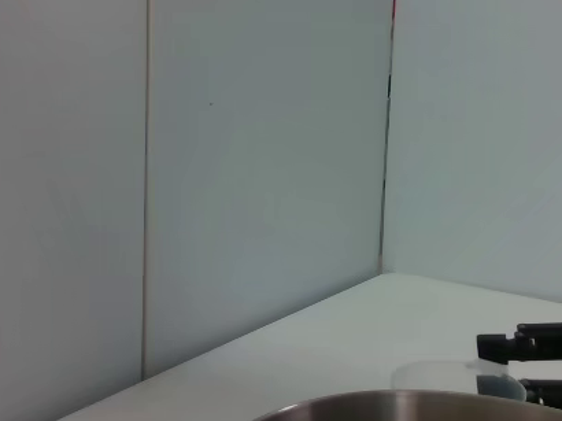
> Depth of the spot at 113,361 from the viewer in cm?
61.9 centimeters
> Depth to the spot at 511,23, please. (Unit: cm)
85.9 centimeters
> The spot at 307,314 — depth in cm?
80.5 centimeters
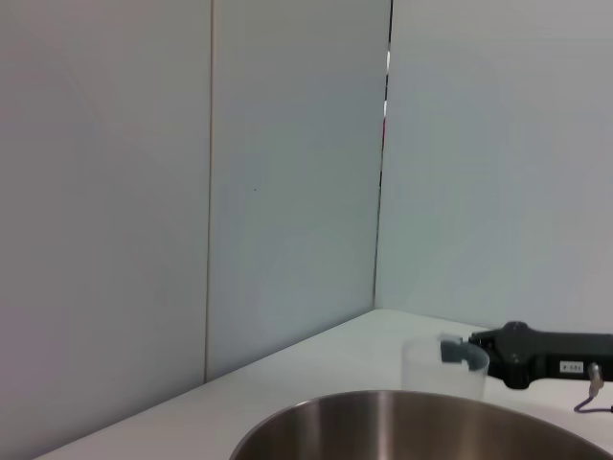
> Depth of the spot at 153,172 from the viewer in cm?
55.0 centimeters
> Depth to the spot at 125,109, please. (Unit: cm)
51.8 centimeters
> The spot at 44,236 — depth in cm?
46.8 centimeters
